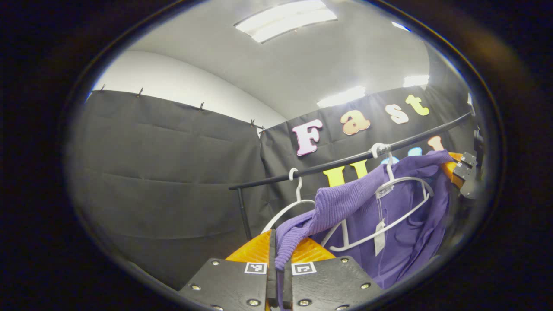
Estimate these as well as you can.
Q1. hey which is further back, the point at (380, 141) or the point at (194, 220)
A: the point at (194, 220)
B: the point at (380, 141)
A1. B

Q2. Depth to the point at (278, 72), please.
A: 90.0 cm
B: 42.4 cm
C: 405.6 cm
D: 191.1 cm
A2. D

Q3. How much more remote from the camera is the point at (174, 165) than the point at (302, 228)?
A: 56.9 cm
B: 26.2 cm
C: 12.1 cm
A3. A

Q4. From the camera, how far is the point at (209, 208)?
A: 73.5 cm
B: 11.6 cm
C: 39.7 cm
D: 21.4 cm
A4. A

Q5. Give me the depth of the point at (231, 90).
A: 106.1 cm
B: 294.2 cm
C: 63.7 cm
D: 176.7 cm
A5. D

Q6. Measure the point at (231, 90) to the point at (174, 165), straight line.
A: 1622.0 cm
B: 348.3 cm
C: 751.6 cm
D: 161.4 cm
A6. D

